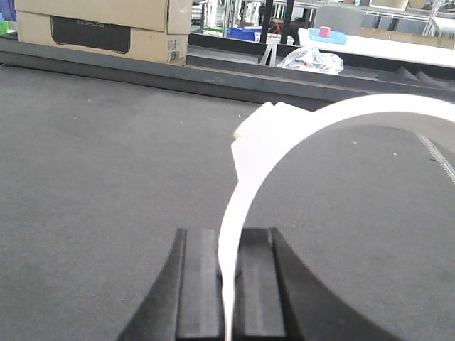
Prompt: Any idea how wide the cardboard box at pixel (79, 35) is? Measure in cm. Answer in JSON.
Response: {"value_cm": 8.7}

